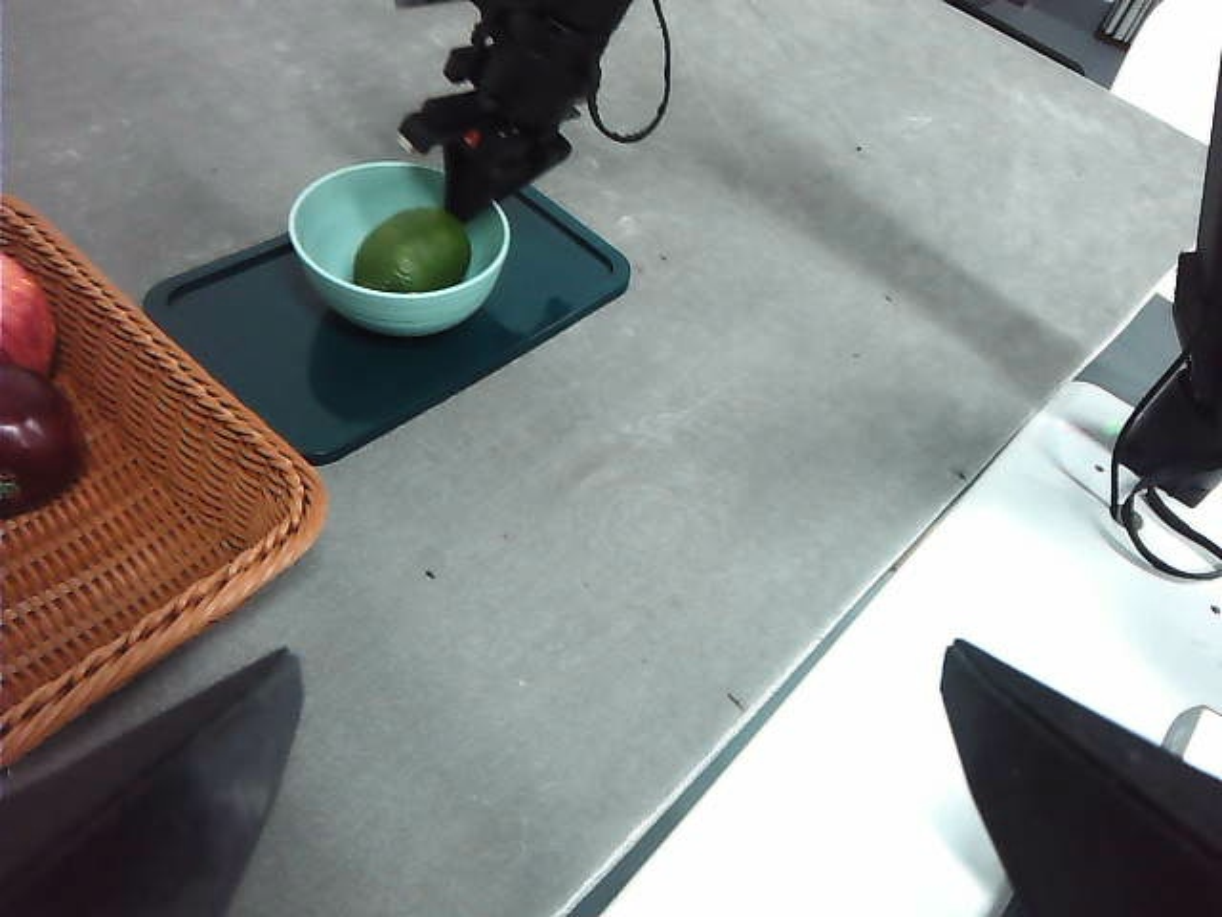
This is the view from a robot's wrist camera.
Q: width check, the dark green avocado vs 4cm: is it wider
(Y/N)
A: Y
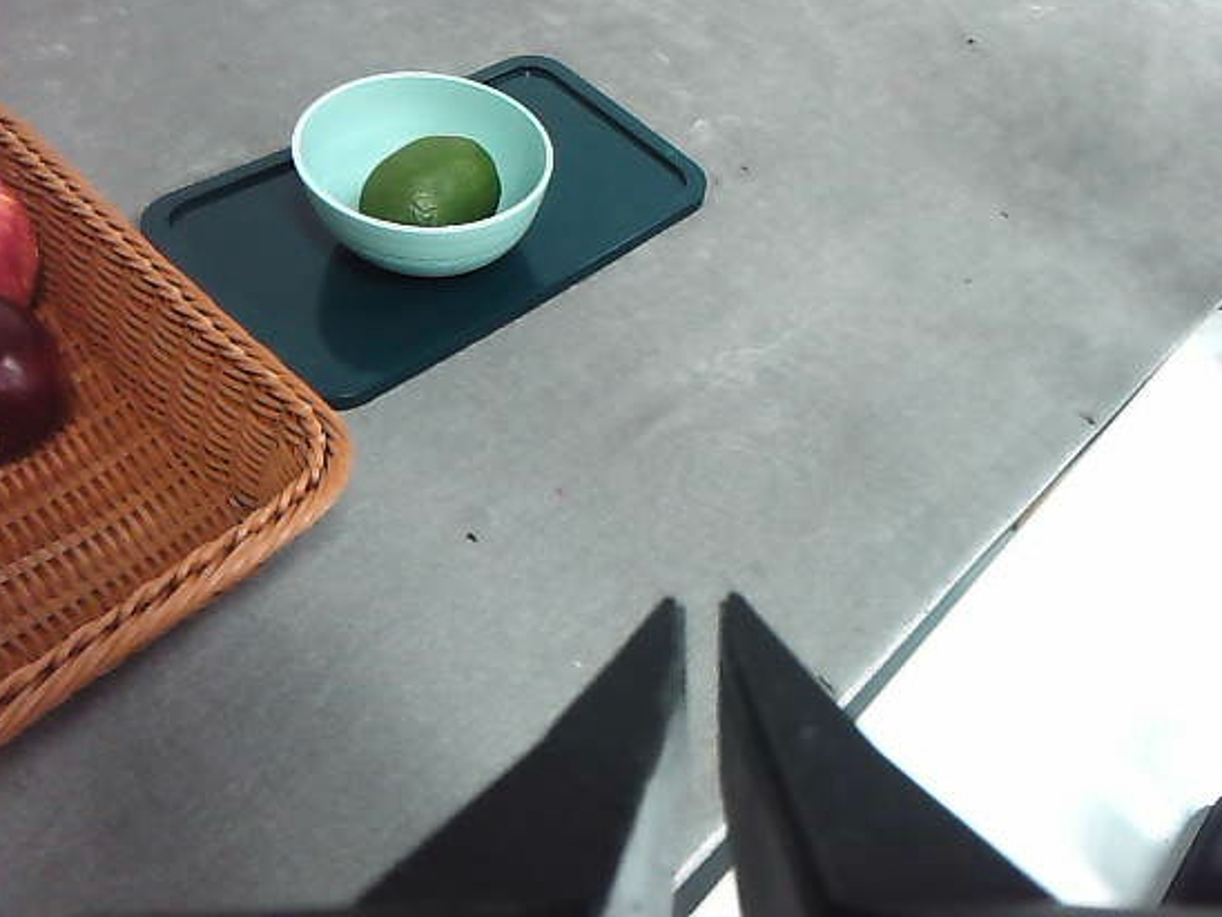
Q: width check, the teal bowl vs 5cm: is it wider
(Y/N)
A: Y
